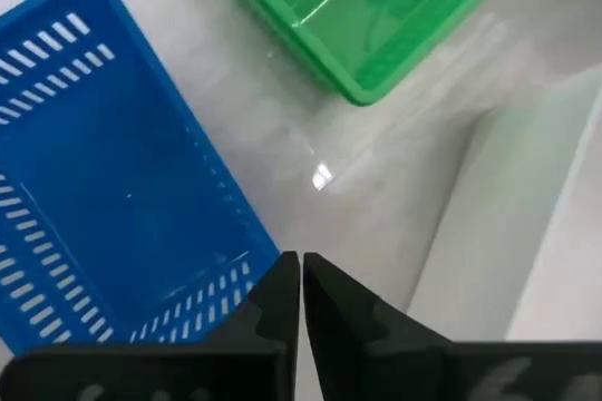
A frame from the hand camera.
To get the bright blue basket @ <83, 216> more centred, should the arm rotate the camera a bit left? Answer: yes
Starting at the middle of the photo, does the path to the bright blue basket @ <83, 216> head away from or towards the right border? Answer: away from
